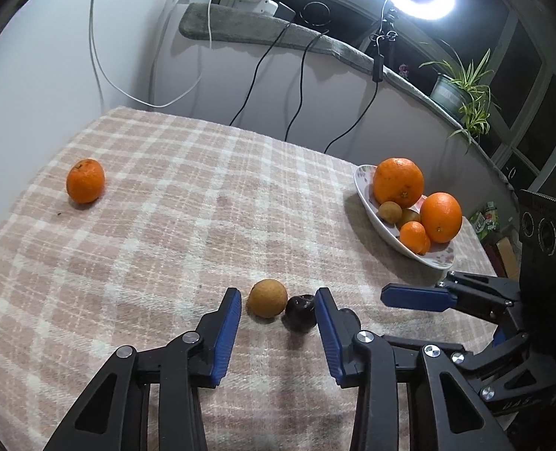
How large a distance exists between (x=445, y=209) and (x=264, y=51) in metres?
0.424

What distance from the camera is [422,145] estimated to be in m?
0.521

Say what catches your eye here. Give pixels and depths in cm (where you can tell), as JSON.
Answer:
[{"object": "potted plant", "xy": [466, 88]}, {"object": "wrinkled dark fruit", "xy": [301, 312], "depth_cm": 13.5}, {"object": "brown round fruit", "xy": [267, 298], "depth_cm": 13.1}, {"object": "lone mandarin", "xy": [85, 181], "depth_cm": 13.5}]

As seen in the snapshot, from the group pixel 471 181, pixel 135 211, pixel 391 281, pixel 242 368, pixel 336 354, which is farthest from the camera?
pixel 471 181

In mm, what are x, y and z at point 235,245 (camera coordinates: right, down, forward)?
(-33, 15, 176)

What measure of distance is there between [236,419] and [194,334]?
65 millimetres

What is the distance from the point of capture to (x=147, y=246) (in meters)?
0.145

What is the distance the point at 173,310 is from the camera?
0.123 metres

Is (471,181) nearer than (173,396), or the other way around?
(173,396)

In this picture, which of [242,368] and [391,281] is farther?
[391,281]

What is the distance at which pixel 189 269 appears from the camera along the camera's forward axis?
0.147 metres

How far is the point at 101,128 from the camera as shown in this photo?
8.54 inches

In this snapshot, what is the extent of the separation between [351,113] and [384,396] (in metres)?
0.544

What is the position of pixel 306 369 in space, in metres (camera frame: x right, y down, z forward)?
(0.018, 0.091, 0.124)

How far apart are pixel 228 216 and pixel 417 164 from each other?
0.612 metres

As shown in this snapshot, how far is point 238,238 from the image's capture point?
0.182 metres

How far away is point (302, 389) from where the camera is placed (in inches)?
4.49

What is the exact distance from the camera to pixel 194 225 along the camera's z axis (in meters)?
0.175
